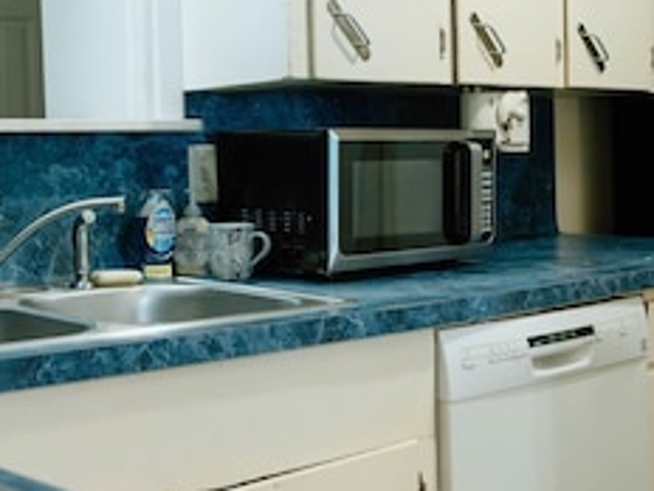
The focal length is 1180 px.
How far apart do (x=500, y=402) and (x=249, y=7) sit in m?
0.86

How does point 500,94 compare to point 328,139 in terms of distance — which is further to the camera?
point 500,94

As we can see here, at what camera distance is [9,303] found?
195cm

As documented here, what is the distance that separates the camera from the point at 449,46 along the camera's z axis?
94.7 inches

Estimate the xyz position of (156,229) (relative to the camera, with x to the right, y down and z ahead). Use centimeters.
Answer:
(-33, -3, 225)

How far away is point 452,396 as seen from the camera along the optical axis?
196 cm

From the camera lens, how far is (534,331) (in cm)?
209

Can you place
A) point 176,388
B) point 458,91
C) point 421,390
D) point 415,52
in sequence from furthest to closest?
1. point 458,91
2. point 415,52
3. point 421,390
4. point 176,388

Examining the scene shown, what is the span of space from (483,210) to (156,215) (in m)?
0.66

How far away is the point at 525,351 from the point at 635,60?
106cm

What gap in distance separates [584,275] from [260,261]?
61 cm

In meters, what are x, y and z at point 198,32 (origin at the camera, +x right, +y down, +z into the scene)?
(-0.26, -0.43, 2.33)

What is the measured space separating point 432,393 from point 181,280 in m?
0.53

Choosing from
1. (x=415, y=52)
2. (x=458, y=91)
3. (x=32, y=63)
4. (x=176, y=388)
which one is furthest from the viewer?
(x=32, y=63)

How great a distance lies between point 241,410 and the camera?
1.67m

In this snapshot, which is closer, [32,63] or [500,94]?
[500,94]

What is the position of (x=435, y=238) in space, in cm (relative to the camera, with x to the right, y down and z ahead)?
(21, -1, 233)

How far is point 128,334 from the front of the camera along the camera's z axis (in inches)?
62.3

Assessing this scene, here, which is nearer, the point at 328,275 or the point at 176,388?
the point at 176,388

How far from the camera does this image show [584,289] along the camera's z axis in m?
2.21

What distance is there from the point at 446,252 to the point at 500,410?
41 cm

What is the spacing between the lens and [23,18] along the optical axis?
12.9ft

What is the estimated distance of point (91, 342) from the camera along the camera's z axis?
1508 millimetres
